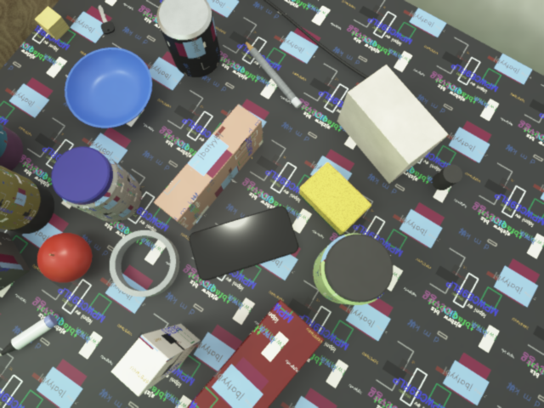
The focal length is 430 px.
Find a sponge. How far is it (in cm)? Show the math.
Location: (334, 198)
Edge pixels: (312, 176), (355, 220)
Size in pixels = √((355 − 312)² + (220 − 176)²) = 62 px
Physical size ≈ 8.5 cm
Depth = focal length × physical size ÷ size in pixels = 430 × 8.5 ÷ 62 = 59.0 cm
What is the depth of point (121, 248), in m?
0.604
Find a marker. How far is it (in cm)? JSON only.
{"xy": [30, 334], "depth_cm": 58.1}
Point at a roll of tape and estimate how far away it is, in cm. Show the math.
Location: (120, 253)
Edge pixels: (110, 263), (178, 263)
Size in pixels = 178 − 110 = 68 px
Physical size ≈ 9.5 cm
Depth = focal length × physical size ÷ size in pixels = 430 × 9.5 ÷ 68 = 60.1 cm
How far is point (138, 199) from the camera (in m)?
0.618
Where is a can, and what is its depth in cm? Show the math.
Location: (189, 36)
Edge pixels: (166, 42), (215, 31)
Size in pixels = √((215 − 166)² + (42 − 31)²) = 50 px
Physical size ≈ 6.9 cm
Depth = focal length × physical size ÷ size in pixels = 430 × 6.9 ÷ 50 = 59.3 cm
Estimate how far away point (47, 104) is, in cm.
67.0
